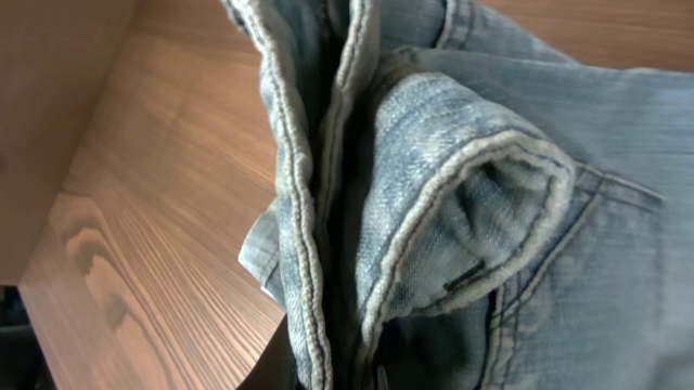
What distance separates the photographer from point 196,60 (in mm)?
470

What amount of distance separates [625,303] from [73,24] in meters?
0.765

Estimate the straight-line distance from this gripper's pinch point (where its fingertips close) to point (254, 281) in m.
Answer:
0.264

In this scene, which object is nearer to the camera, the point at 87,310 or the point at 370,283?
the point at 370,283

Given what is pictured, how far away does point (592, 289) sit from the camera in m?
0.186

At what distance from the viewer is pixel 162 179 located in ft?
1.495

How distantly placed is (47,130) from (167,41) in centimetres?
27.3

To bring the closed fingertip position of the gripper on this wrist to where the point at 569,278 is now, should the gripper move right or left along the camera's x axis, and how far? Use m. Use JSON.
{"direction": "right", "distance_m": 0.123}

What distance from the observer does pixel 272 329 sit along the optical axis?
0.316m

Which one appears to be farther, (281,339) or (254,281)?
(254,281)

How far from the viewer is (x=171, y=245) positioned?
41.8 cm

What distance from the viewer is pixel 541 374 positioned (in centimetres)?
18.7

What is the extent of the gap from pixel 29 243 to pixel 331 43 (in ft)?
2.601

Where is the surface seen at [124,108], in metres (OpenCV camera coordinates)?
(-0.347, -0.135, 0.552)

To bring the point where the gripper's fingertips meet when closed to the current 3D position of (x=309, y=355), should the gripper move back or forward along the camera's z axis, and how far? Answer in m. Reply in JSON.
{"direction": "back", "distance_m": 0.026}

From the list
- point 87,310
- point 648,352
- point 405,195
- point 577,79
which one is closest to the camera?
point 405,195

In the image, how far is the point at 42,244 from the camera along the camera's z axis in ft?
2.014

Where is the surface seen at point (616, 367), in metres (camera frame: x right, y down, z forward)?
(0.137, 0.088, 0.175)

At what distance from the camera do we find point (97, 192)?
1.791 ft

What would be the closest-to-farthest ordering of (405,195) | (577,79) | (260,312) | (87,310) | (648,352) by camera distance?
(405,195) → (648,352) → (577,79) → (260,312) → (87,310)

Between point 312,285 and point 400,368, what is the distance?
0.071 feet

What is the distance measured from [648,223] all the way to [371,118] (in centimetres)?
19.1

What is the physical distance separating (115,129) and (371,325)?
62.1cm

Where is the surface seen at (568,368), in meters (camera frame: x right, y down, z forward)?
(0.118, 0.092, 0.183)

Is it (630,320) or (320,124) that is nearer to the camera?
(320,124)

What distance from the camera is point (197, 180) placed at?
41.6cm

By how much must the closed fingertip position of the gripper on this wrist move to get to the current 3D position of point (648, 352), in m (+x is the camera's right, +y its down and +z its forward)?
(0.151, 0.044, 0.077)
